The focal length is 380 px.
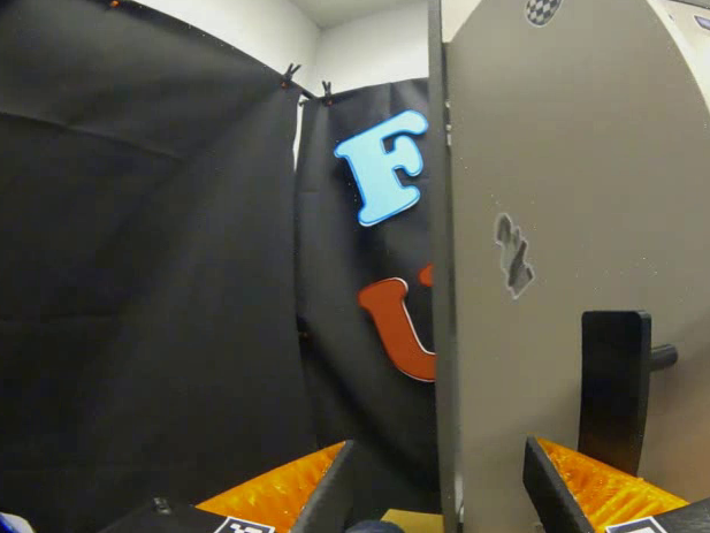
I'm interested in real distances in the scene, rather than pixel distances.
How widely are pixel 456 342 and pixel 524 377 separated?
0.338 ft

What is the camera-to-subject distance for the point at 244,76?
0.843m

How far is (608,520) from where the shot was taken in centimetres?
5.6

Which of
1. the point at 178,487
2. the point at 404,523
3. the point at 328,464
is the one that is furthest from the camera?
the point at 404,523

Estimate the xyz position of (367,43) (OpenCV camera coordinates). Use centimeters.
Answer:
(-2.3, -114.1, 140.9)

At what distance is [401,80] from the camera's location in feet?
3.320

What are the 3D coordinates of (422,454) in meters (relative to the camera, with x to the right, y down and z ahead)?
(0.162, 0.602, 0.922)

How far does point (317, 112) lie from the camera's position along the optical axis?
1.088 meters

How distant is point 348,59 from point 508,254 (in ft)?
5.178

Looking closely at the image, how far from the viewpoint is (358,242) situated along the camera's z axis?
101.6 centimetres

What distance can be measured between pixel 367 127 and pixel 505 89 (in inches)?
33.38

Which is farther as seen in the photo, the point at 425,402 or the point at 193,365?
the point at 425,402

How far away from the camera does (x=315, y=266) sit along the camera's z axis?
41.04 inches

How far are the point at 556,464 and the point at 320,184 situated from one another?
103.7 cm

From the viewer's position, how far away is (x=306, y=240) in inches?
41.50

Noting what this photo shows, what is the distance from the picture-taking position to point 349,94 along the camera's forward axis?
1.063 metres

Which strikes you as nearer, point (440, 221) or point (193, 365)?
point (440, 221)

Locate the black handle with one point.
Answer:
(613, 386)
